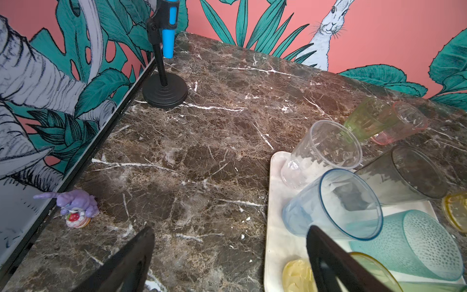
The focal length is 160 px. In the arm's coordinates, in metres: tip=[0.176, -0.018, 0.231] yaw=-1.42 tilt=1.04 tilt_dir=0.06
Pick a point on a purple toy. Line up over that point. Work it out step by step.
Purple toy: pixel (75, 201)
Spot straight below the gripper: (205, 248)
Error right in the image ≈ -0.194 m
Error up in the image ≈ 0.054 m
Image right, in the arm's axes = (cos(yaw), sin(yaw)) = (cos(-1.42), sin(-1.42)) = (0.150, -0.989)
Image up, in the arm's axes = (-sin(yaw), cos(yaw)) = (0.989, 0.150)
Move = error right × image right + error up × image up = -0.194 × (0.150, -0.989) + 0.054 × (0.989, 0.150) = (0.024, 0.200) m
New position = tip + move = (0.176, -0.018) + (0.024, 0.200) = (0.200, 0.182) m
Distance to move = √(0.024² + 0.200²) = 0.201 m
Lined up before the move (within 0.02 m)? 0.201 ≥ 0.02, so no
